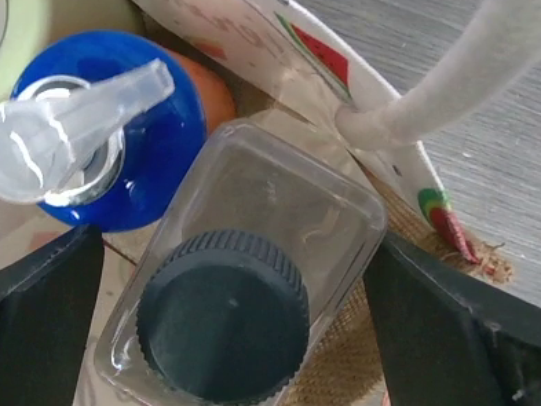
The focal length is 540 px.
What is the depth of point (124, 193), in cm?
14.6
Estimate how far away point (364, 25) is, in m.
0.270
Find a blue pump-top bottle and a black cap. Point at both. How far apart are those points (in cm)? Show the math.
Blue pump-top bottle: pixel (99, 132), depth: about 11.6 cm
Black cap: pixel (225, 304), depth: about 10.4 cm
Gap in the image plane: about 4.4 cm
Depth gap = 11.6 - 10.4 = 1.2 cm
Total distance = sqrt(gap in the image plane^2 + depth gap^2) = sqrt(4.4^2 + 1.2^2) = 4.6 cm
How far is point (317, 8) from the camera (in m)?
0.269
